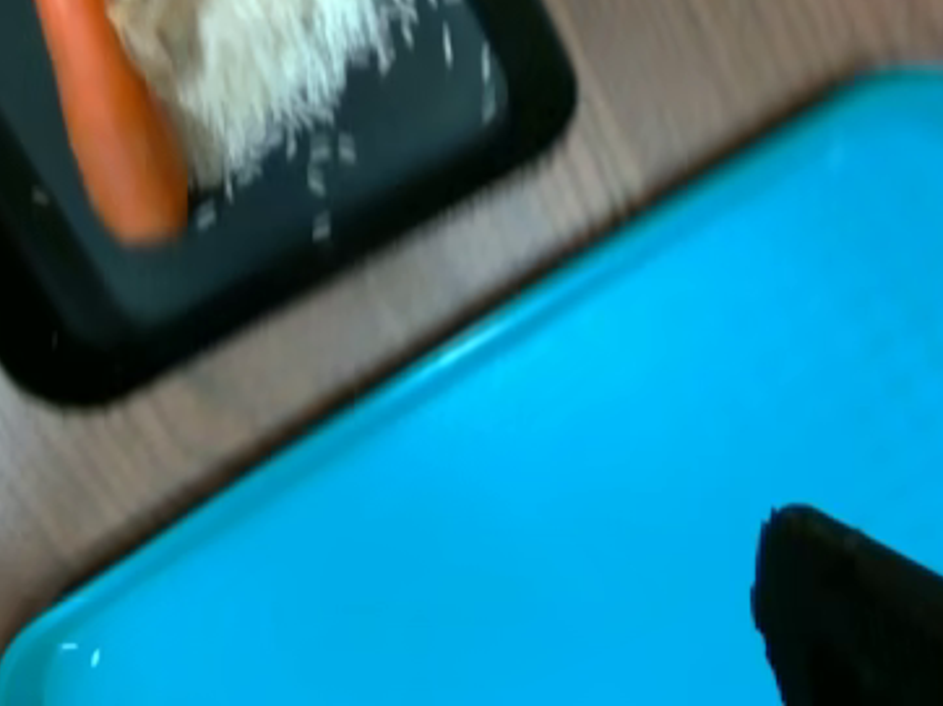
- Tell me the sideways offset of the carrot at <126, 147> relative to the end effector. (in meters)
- Left 0.067 m.
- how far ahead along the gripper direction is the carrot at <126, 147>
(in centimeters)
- 16.2 cm.
